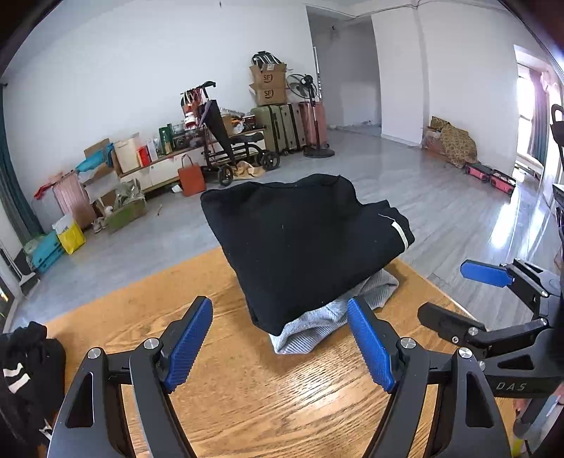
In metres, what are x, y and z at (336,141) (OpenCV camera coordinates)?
(0.827, -1.441, 2.858)

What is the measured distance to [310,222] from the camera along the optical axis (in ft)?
0.982

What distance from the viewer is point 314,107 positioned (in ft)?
7.223

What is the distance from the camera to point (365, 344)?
8.5 cm

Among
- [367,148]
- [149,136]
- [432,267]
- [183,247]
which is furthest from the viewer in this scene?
[367,148]

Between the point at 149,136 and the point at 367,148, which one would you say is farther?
the point at 367,148

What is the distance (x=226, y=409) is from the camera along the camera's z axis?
226mm

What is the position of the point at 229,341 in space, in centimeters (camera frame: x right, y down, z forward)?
(-8.0, 16.1, 31.6)

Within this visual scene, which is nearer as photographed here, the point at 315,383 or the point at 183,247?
the point at 315,383

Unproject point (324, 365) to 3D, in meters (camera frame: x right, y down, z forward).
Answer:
(0.064, 0.177, 0.270)

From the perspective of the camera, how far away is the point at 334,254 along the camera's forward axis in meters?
0.278

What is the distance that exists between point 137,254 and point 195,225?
464 mm

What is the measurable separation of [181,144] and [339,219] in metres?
2.069

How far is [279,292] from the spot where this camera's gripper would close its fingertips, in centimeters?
10.8

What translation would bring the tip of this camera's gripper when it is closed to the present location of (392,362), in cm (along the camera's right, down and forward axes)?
(4.2, 1.1, -6.7)

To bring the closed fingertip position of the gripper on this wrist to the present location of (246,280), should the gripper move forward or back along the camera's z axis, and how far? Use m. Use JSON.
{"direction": "forward", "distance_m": 0.121}

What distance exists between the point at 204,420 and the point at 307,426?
0.138 m

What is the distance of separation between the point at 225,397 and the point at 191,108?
1917 millimetres

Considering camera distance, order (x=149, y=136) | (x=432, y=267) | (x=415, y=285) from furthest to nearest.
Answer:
1. (x=149, y=136)
2. (x=432, y=267)
3. (x=415, y=285)

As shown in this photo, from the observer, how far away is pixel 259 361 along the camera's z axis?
11.30 inches

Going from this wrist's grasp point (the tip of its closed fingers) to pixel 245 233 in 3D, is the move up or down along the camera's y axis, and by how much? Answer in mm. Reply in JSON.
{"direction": "up", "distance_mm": 45}

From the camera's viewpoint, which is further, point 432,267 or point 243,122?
point 243,122

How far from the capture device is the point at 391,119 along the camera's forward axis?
2866 mm

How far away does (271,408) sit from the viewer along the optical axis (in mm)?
226

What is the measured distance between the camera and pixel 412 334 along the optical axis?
0.896 ft

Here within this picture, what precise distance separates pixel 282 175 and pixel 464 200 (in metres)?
1.685

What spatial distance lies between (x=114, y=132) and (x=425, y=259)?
9.404ft
